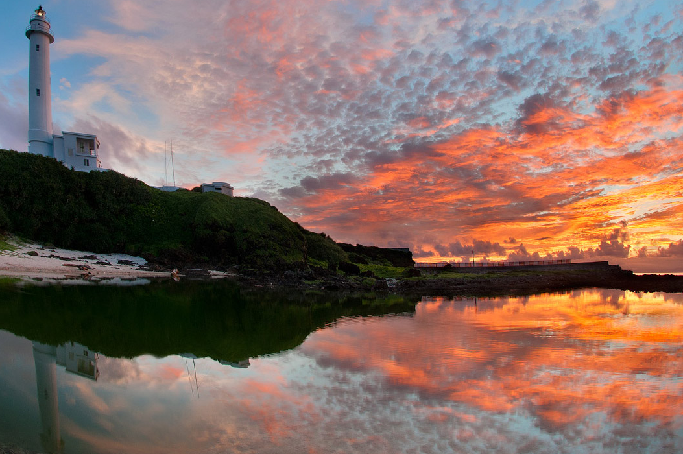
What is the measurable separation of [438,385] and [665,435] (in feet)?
12.4

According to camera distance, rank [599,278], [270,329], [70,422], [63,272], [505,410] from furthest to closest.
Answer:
[599,278] > [63,272] > [270,329] > [505,410] > [70,422]

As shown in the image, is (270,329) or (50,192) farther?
(50,192)

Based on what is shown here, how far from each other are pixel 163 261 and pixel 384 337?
37585 mm

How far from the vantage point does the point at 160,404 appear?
273 inches

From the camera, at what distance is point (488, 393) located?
8000 mm

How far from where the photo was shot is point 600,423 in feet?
21.6

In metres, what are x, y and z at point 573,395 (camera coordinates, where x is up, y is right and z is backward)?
(-3.41, 4.68, -7.93)

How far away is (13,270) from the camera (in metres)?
27.4

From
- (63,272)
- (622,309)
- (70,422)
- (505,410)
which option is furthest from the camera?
(63,272)

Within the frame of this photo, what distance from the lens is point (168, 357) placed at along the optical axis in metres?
10.1

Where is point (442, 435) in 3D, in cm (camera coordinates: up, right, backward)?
(-318, 154, -595)

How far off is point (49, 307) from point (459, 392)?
640 inches

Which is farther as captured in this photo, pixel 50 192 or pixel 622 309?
pixel 50 192

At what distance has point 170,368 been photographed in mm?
9107

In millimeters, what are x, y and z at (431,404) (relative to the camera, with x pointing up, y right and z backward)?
(-3310, 1676, -7273)

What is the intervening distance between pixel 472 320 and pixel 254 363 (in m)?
12.4

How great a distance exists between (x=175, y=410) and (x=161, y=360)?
3.56 metres

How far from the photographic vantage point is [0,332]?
36.1 ft

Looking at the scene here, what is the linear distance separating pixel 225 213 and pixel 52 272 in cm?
2629

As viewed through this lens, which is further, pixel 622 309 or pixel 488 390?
pixel 622 309

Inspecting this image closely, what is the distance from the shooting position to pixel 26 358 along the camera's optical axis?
350 inches

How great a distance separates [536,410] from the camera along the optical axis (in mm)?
7068
